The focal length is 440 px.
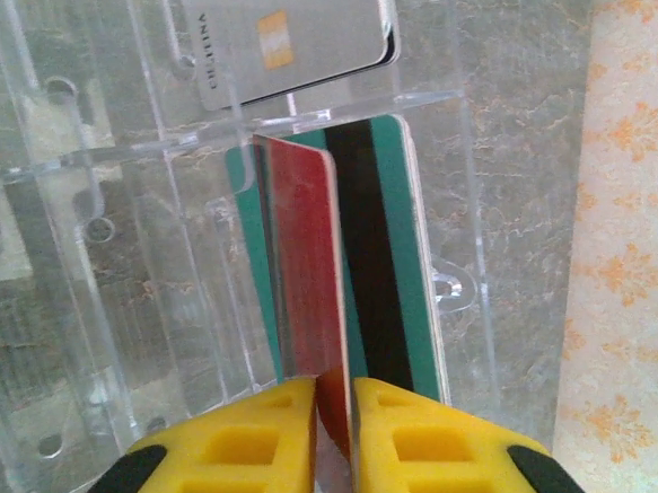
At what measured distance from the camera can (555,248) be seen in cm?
38.1

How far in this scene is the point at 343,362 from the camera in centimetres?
7.6

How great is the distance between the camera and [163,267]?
0.516ft

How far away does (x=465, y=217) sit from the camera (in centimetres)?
28.3

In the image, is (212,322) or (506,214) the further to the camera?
(506,214)

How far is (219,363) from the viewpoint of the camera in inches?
6.85

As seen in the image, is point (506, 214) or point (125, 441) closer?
point (125, 441)

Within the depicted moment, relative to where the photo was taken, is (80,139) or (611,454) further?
(611,454)

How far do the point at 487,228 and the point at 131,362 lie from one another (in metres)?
0.236

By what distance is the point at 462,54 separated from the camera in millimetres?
271

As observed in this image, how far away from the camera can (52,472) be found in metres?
0.139

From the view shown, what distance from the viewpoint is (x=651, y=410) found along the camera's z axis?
391mm

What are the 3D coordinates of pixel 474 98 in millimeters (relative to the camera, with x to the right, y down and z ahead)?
(95, -97, 284)

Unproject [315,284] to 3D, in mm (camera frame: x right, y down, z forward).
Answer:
(-3, 7, 83)

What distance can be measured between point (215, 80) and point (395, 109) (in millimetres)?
107

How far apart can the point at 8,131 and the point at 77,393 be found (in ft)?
0.269

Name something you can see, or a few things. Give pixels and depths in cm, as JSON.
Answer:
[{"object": "gripped red card", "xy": [304, 260], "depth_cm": 8.8}]

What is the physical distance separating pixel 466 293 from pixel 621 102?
31.9cm
